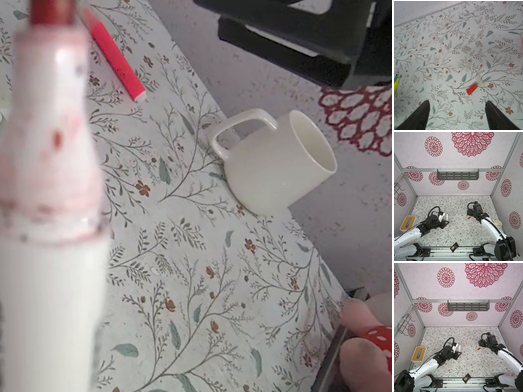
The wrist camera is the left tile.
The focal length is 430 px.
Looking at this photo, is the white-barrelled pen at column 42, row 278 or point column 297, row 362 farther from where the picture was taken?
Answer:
Point column 297, row 362
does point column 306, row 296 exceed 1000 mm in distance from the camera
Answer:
Nope
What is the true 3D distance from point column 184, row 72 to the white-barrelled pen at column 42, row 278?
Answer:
Around 631 mm
